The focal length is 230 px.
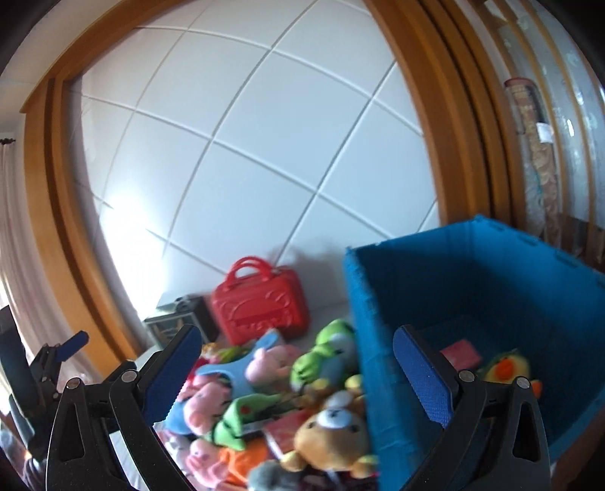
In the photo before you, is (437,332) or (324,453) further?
(437,332)

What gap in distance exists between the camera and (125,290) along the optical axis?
88.2 cm

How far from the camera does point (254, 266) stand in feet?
2.331

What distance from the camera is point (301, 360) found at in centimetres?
43.2

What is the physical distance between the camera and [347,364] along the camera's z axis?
0.441 m

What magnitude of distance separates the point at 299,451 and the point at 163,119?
1.059m

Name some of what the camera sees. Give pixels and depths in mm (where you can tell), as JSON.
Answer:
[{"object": "pale curtain", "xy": [14, 234]}, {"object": "blue bin", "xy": [472, 302], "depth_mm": 547}]

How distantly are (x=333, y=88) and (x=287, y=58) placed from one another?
21.0 centimetres

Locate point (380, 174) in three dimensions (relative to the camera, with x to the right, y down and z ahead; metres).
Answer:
(0.295, -0.299, 0.759)

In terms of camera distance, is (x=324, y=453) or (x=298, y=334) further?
(x=298, y=334)

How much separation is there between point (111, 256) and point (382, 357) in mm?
1139

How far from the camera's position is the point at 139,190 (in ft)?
2.465

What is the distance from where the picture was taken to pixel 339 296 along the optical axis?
0.900 m

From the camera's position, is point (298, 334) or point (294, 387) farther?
point (298, 334)

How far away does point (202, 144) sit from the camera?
0.712 meters

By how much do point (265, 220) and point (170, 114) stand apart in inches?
22.66

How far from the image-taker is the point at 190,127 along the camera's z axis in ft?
2.261

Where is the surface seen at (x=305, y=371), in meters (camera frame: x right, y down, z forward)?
(0.014, 0.220, 0.415)
